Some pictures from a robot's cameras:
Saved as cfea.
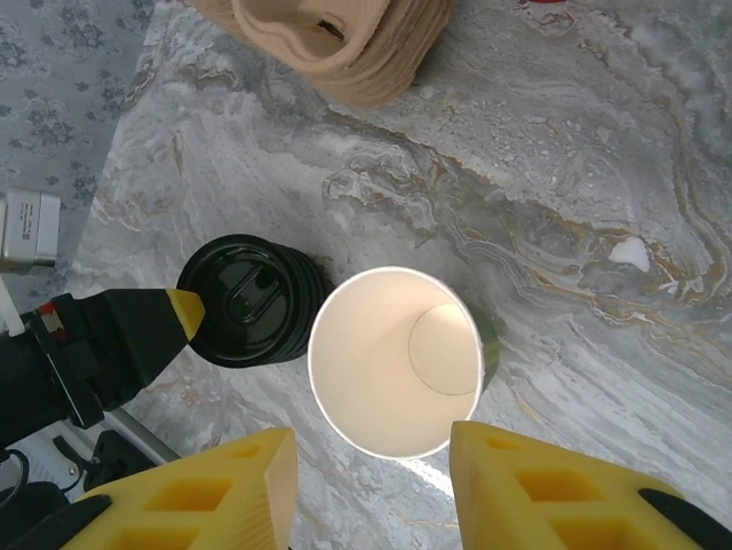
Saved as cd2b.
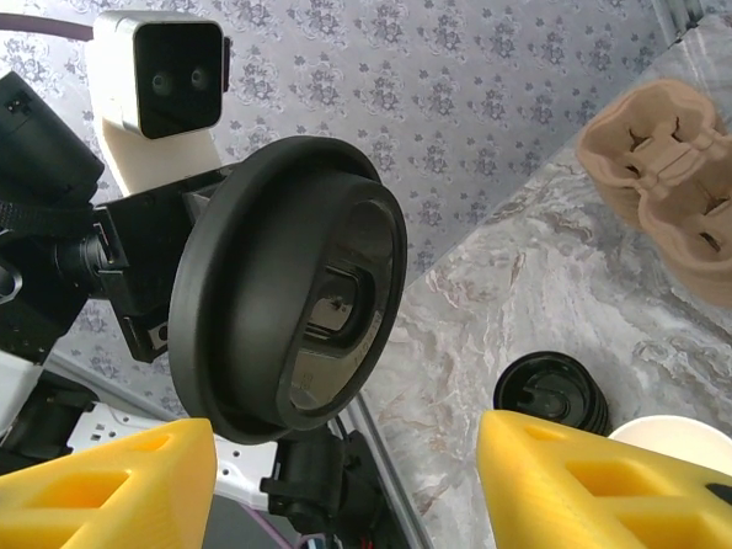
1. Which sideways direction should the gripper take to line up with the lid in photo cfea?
Left.
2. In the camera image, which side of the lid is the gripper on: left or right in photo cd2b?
Left.
